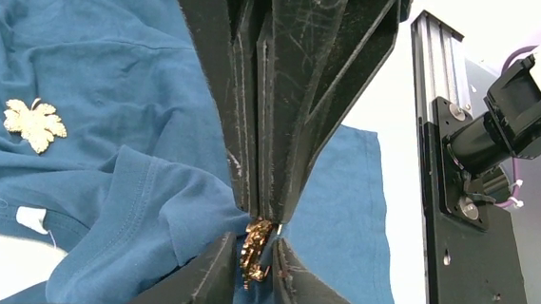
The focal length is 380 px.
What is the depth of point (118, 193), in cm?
18.6
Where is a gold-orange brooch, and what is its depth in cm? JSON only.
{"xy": [256, 249], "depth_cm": 13.8}
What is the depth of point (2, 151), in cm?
24.6
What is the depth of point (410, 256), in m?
0.380
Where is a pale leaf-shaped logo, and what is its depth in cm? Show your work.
Location: (34, 123)
Opposite edges: (6, 101), (55, 137)
Span in the image = sqrt((55 - 6)^2 + (137 - 101)^2) = 61 px
Real span: about 4.2 cm
Depth = focal length * real span / span in the image = 380 * 4.2 / 61 = 26.2 cm
